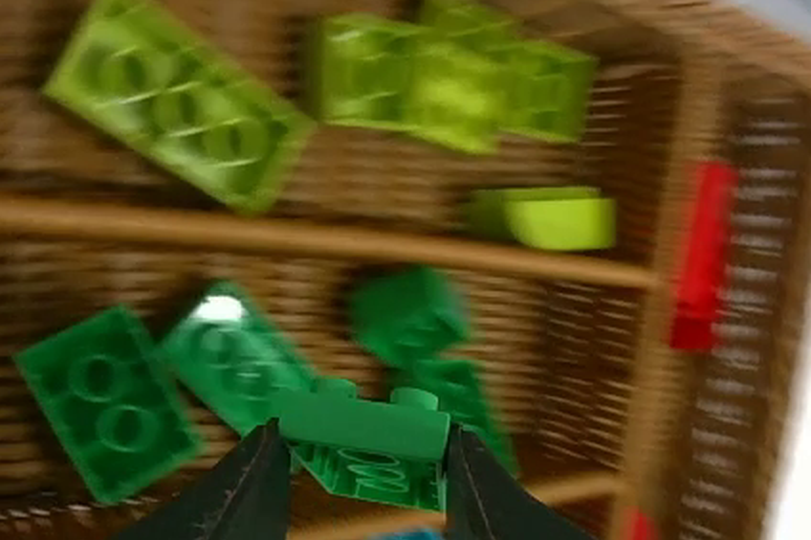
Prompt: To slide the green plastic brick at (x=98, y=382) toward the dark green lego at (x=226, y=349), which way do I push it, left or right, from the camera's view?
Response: right

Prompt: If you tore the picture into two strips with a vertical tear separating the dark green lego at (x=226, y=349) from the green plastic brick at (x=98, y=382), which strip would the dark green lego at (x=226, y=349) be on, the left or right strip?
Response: right

